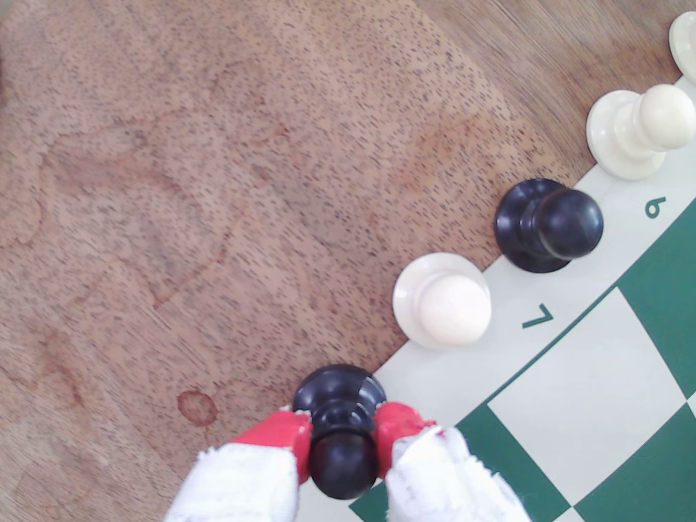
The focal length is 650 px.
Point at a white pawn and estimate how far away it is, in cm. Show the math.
Location: (439, 292)
Opposite edges: (393, 305), (489, 295)
Apparent span = sqrt((489 - 393)^2 + (305 - 295)^2) = 97 px
True span ≈ 1.8 cm
Distance = focal length * true span / apparent span = 650 * 1.8 / 97 = 12.1 cm
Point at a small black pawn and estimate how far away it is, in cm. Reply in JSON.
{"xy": [547, 221], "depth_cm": 9.4}
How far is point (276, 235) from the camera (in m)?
0.124
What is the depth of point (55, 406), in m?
0.134
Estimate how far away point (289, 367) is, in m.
0.129
